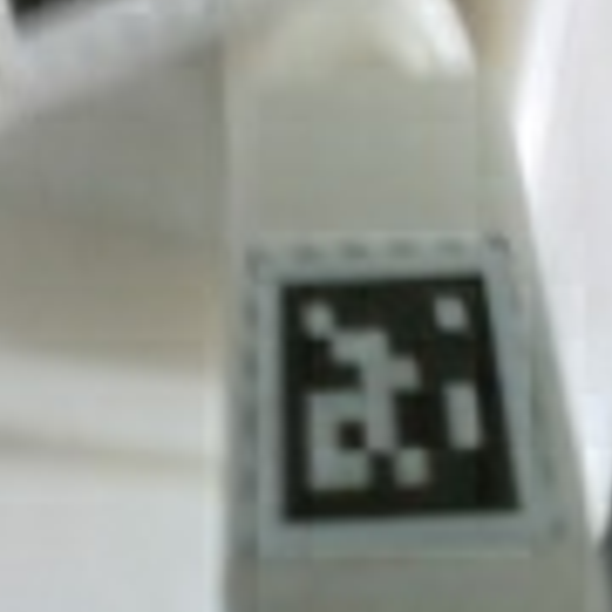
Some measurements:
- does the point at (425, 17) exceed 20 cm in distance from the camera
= No
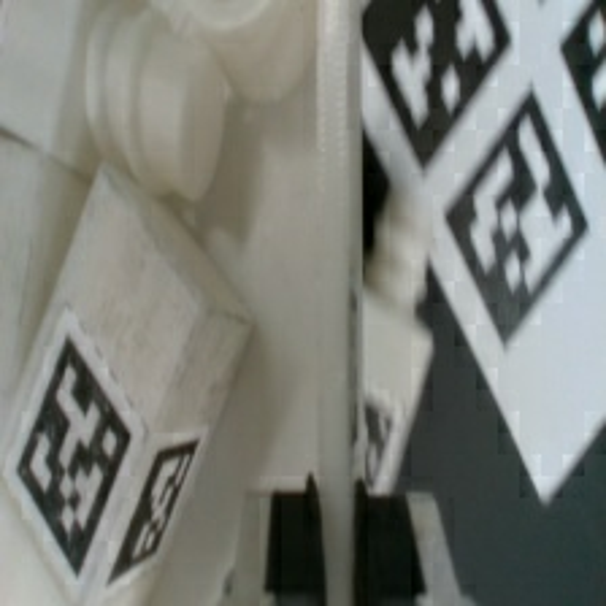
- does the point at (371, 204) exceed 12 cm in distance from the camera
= Yes
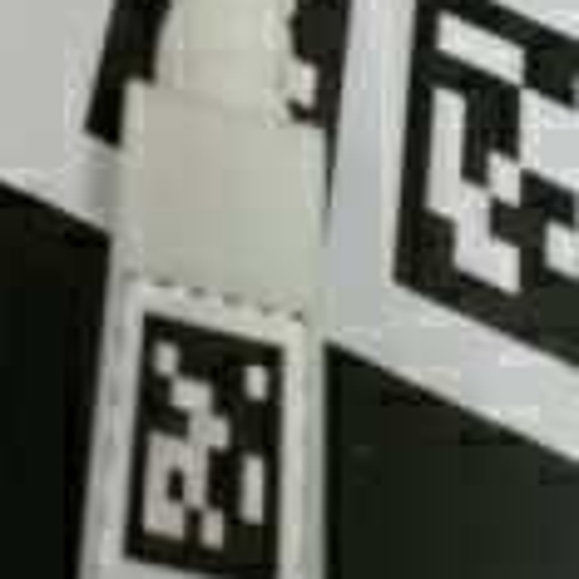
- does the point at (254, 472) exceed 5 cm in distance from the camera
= Yes
